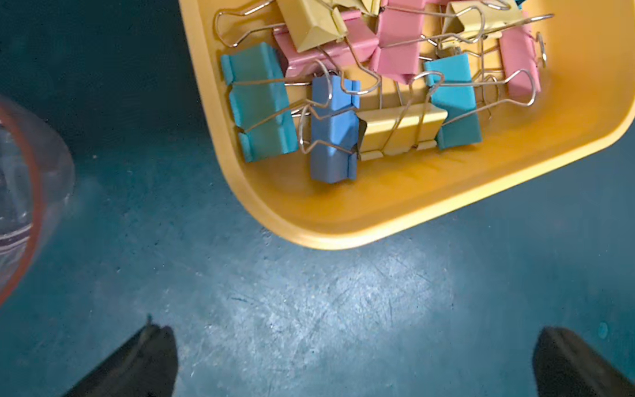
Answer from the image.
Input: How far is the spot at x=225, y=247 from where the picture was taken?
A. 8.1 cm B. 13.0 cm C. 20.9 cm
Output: C. 20.9 cm
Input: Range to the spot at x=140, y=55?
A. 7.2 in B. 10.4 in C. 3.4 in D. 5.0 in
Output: A. 7.2 in
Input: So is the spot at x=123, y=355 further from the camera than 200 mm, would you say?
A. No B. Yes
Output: A. No
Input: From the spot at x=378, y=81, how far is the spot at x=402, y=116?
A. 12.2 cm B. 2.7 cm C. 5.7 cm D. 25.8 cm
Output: B. 2.7 cm
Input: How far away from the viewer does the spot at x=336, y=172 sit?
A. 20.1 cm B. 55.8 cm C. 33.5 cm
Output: A. 20.1 cm
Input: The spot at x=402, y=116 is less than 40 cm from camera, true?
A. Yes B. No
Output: A. Yes
